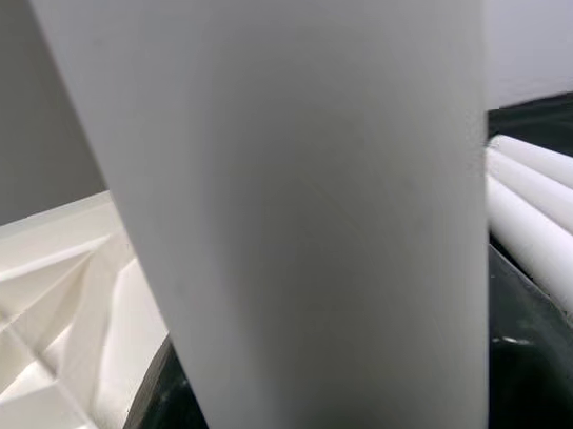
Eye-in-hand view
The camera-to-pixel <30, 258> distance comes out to 14.1 inches.
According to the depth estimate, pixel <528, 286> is 2.7 inches from the camera.
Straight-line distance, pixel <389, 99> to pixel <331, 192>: 0.5 inches.
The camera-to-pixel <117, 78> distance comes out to 1.8 inches.
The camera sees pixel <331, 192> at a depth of 1.9 inches.
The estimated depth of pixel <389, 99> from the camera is 1.8 inches.
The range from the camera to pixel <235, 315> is 2.2 inches.
